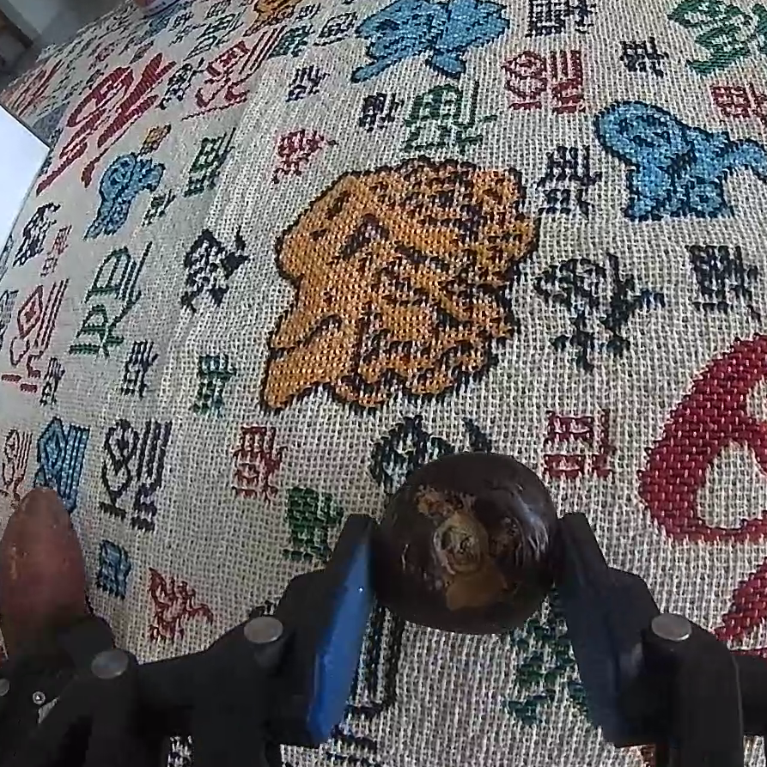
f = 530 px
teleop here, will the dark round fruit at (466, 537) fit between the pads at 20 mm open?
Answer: nope
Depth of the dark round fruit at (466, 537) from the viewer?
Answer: The dark round fruit at (466, 537) sits about 0.103 m away.
